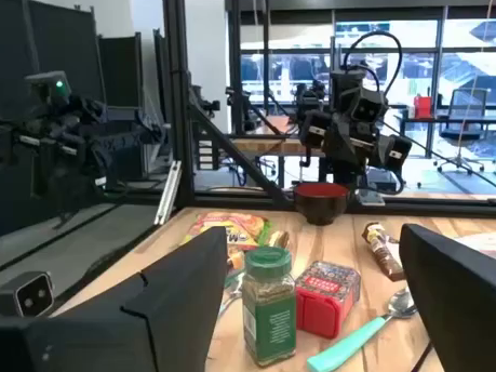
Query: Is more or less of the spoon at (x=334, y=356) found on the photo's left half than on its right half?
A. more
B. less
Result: B
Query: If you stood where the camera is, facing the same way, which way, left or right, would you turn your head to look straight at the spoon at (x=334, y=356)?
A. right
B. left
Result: A
